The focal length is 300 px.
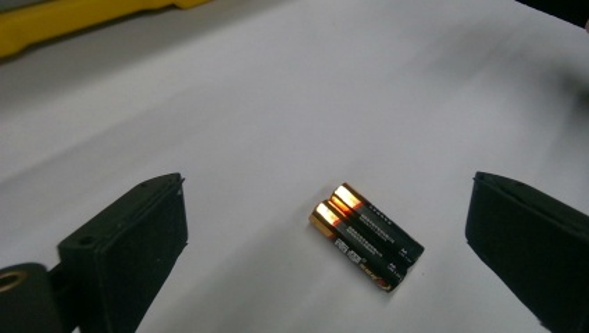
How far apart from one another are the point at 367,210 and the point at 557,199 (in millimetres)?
129

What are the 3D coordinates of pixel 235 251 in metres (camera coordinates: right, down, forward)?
(-0.028, 0.040, 0.140)

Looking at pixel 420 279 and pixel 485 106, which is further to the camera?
pixel 485 106

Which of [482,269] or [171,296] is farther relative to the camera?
[482,269]

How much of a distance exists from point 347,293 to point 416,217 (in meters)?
0.058

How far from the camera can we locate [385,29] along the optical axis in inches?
10.45

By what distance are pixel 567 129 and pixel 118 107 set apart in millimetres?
308

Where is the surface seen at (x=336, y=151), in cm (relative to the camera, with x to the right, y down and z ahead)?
(2.5, -0.9, 18.2)

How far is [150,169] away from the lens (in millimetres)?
159

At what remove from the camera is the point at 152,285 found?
0.074 meters

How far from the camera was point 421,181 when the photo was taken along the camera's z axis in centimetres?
17.8

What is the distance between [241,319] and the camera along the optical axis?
12.5 cm

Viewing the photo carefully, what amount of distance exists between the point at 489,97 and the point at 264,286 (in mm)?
216

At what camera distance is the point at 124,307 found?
63 mm

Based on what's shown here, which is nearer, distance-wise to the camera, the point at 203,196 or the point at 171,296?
the point at 171,296

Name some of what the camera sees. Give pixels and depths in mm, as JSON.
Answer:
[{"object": "batteries", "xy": [367, 235], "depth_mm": 142}]

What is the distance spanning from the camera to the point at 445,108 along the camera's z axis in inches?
8.50

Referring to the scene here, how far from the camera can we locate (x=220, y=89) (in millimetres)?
199
